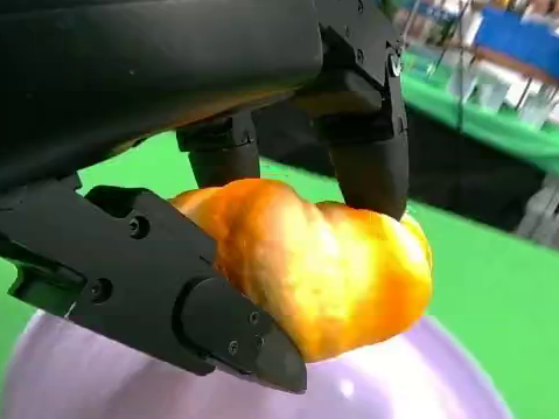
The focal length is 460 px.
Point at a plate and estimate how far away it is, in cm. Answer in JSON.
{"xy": [404, 410], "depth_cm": 21.1}
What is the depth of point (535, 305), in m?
0.377
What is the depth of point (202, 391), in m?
0.185
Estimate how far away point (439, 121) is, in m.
0.824
